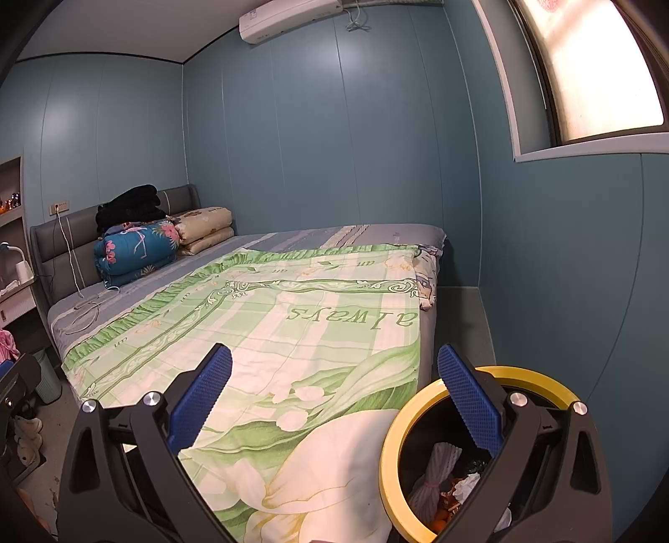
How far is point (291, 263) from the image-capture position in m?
1.093

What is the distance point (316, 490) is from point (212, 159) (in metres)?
2.697

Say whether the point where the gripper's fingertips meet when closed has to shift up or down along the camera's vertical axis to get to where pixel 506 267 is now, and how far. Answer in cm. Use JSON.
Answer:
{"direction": "up", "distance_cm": 5.2}

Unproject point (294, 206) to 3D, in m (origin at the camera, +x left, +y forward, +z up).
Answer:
(0.335, 2.040, 0.524)

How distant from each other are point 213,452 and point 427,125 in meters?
1.889

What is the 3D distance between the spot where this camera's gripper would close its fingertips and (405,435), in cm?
20.9

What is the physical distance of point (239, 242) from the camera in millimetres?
2039

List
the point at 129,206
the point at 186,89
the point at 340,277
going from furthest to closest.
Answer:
the point at 186,89 → the point at 129,206 → the point at 340,277

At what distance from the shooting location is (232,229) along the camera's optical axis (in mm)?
2326

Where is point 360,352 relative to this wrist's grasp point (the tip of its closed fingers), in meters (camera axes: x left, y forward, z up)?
(-0.048, 0.376, -0.129)

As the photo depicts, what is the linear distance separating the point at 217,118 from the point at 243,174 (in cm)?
71.5

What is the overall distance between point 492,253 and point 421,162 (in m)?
0.769

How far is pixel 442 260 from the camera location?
5.737 feet

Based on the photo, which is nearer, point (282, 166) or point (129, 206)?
point (129, 206)

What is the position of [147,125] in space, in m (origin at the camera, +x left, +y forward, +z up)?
(1.919, 1.771, 1.486)

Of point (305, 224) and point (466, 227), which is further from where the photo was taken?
point (305, 224)

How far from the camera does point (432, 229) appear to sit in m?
1.534

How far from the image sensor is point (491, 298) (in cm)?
124.5

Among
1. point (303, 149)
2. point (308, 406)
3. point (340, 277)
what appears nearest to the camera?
point (308, 406)

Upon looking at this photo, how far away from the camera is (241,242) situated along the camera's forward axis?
6.479 ft

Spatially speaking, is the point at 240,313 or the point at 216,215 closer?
the point at 240,313

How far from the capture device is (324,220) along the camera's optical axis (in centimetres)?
198.6

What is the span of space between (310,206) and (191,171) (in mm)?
1551

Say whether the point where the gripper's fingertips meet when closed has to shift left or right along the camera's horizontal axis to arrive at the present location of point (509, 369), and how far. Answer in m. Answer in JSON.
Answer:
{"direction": "right", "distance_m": 0.247}

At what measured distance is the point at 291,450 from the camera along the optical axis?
298 millimetres

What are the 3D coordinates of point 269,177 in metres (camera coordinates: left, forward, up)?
(0.558, 2.025, 0.793)

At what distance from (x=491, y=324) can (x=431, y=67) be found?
67.09 inches
